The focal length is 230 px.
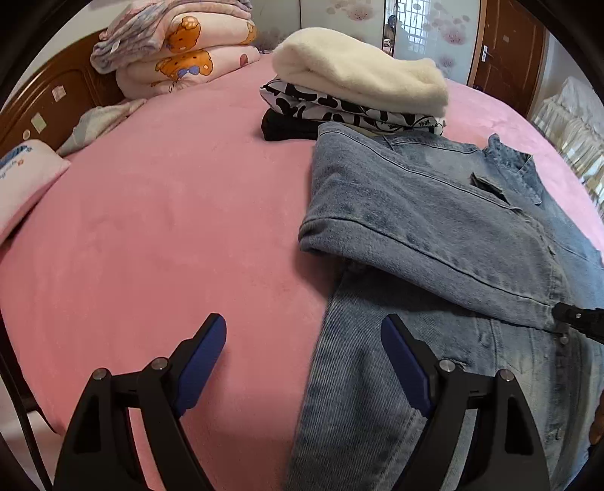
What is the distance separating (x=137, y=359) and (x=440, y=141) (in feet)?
1.480

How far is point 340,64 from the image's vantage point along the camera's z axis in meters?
0.232

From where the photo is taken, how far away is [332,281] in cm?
16.8

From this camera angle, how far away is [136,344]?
141mm

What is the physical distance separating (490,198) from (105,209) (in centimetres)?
51.5

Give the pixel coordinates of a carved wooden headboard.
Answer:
[63, 101]

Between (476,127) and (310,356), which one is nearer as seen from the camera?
(310,356)

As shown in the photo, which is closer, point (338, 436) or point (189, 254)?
point (338, 436)

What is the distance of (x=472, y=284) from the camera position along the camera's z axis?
6.00 inches

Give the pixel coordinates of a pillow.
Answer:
(26, 177)

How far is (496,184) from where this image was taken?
0.730 feet

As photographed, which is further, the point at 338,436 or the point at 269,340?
the point at 269,340

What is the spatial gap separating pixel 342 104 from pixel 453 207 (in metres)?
0.202

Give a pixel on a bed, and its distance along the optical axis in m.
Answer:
[170,211], 0.224 m

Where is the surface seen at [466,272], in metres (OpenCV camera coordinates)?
(0.137, 0.013, 0.159)

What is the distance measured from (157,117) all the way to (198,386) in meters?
0.649

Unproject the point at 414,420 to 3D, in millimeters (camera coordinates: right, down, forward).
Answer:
(71, 103, 106)

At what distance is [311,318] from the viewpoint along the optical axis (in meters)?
0.152

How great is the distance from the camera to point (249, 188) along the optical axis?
24.3 cm

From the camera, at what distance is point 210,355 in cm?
8.7
